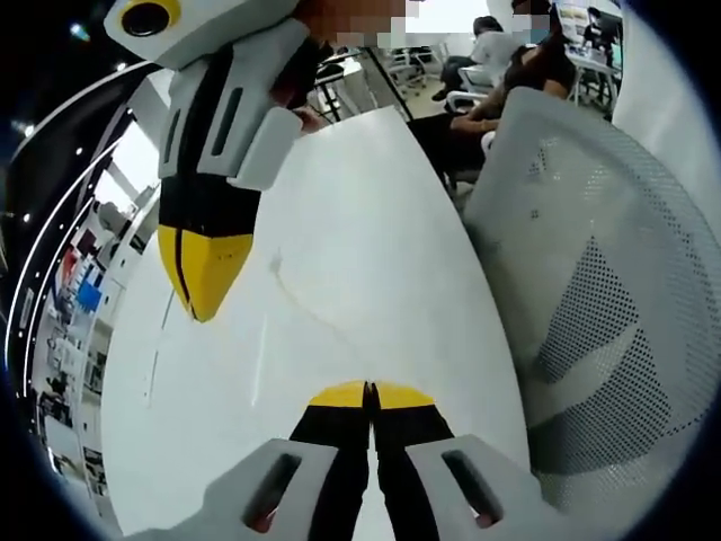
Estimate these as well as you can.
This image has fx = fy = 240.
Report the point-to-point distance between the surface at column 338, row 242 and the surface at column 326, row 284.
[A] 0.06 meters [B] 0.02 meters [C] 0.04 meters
[A] 0.06 meters
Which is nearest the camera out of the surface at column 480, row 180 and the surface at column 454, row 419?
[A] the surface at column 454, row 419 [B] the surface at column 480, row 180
[A] the surface at column 454, row 419
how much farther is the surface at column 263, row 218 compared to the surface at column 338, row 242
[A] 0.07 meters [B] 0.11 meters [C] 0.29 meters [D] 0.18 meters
[B] 0.11 meters
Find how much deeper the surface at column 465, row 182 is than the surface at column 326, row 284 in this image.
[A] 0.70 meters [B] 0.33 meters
[A] 0.70 meters
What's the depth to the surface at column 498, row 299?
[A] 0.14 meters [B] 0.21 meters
[B] 0.21 meters
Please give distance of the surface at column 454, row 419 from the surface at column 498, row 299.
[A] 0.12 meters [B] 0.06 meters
[A] 0.12 meters
